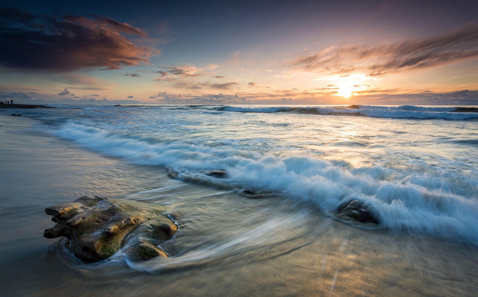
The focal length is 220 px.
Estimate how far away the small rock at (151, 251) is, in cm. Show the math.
Edge pixels: (130, 254), (162, 250)
Actual size ≈ 32.1 cm
Size in the image = √((162 − 130)² + (254 − 250)²) = 32 px
Depth = focal length × actual size ÷ size in the image = 220 × 32.1 ÷ 32 = 220.7 cm
